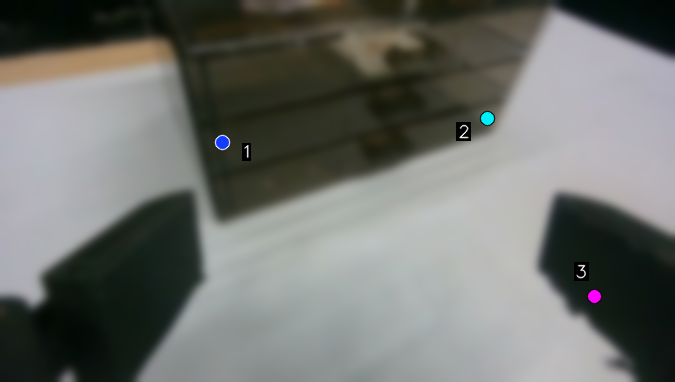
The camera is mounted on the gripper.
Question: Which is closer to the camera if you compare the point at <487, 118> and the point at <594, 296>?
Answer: The point at <594, 296>

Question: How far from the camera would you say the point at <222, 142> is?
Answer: 0.166 metres

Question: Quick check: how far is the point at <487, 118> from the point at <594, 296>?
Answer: 0.228 metres

